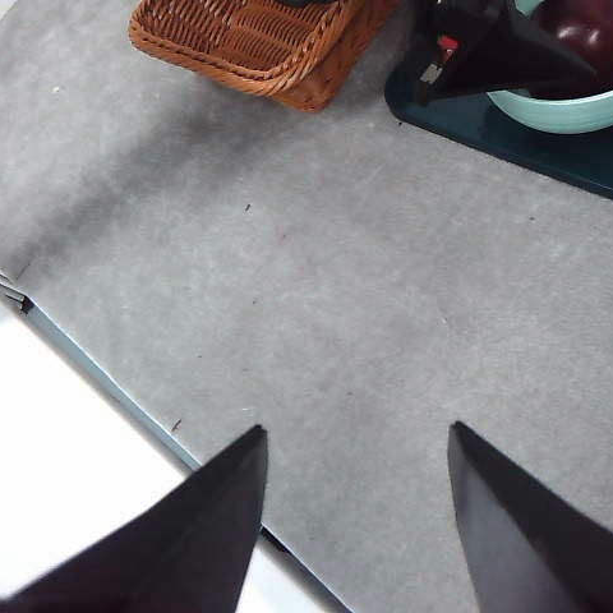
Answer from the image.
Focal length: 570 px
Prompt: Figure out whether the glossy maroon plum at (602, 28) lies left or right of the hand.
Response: right

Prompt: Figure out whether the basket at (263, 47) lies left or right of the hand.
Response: left

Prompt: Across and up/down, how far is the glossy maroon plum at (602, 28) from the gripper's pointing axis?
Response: 12.1 cm to the right and 9.6 cm up

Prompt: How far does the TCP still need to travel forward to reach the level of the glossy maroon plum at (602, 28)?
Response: 21.0 cm

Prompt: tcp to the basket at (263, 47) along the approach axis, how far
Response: 39.9 cm

